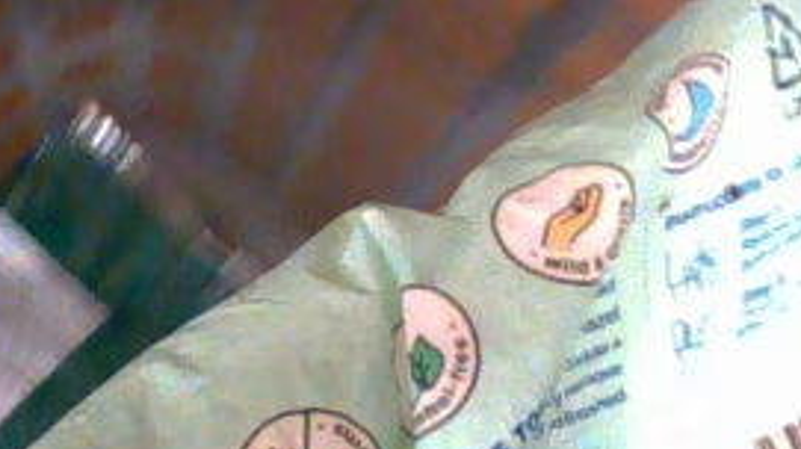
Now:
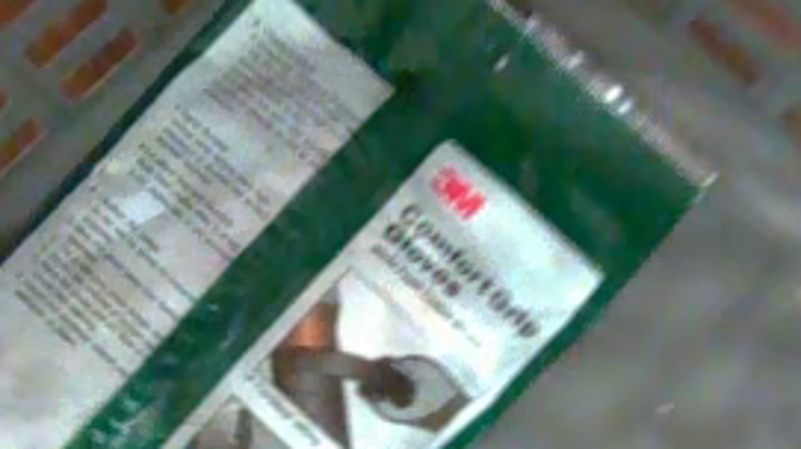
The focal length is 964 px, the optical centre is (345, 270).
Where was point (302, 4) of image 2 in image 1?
[28, 232]
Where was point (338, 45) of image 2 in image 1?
[58, 274]
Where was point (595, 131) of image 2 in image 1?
hidden
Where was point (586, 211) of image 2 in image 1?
hidden
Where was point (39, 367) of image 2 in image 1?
out of view
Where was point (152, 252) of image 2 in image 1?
out of view
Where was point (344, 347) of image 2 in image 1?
out of view
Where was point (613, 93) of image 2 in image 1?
hidden
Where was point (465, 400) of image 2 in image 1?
out of view
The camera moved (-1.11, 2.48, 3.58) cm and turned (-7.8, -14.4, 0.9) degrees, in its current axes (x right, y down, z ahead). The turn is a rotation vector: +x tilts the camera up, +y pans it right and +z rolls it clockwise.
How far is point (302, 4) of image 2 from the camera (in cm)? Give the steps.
In image 1: (28, 232)
Lens distortion: small
Corrected for the turn = (28, 232) rotated by (7.8, 14.4, -0.9) degrees = (277, 106)
Shift in y = 106 - 4 = 102 px
Pixels from centre = 106 - 270 = -164 px
Depth = (focal length * move down - pixels from centre * move ahead) / shift = (964 * 2.48 - (-164) * 3.58) / 102 = (2390.72 - (-587.12)) / 102 = 2977.84 / 102 = 29.2 cm
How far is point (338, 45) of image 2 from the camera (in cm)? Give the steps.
In image 1: (58, 274)
Lens distortion: small
Corrected for the turn = (58, 274) rotated by (7.8, 14.4, -0.9) degrees = (306, 146)
Shift in y = 146 - 45 = 101 px
Pixels from centre = 146 - 270 = -124 px
Depth = (focal length * move down - pixels from centre * move ahead) / shift = (964 * 2.48 - (-124) * 3.58) / 101 = (2390.72 - (-443.92)) / 101 = 2834.64 / 101 = 28.1 cm
